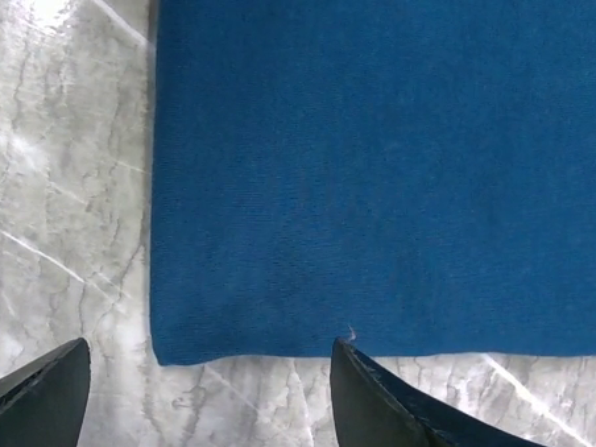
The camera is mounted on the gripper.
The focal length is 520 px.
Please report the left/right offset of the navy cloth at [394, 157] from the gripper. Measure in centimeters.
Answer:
Best guess: 6.5 centimeters to the right.
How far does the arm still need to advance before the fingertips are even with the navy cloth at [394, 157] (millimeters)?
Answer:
Around 72 millimeters to go.
